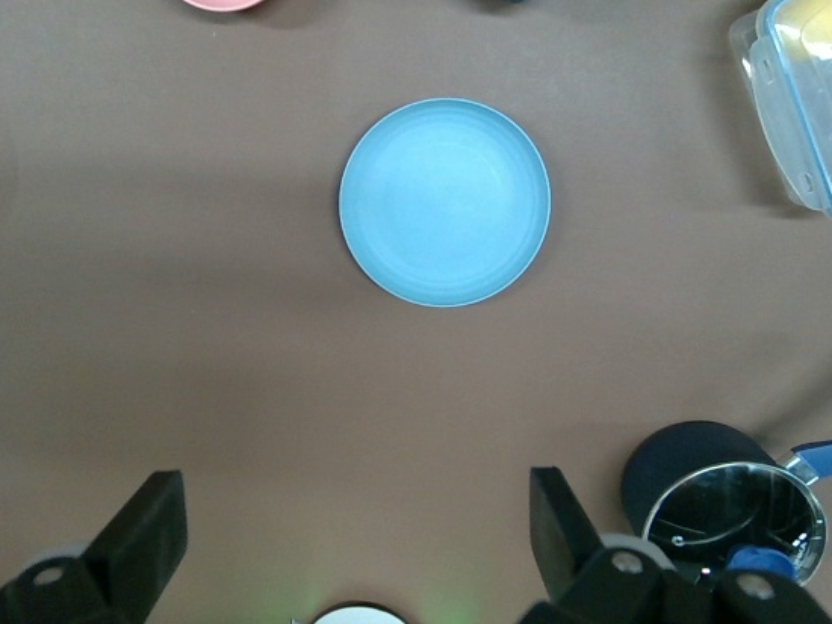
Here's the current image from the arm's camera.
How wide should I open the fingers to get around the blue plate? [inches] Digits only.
7.9

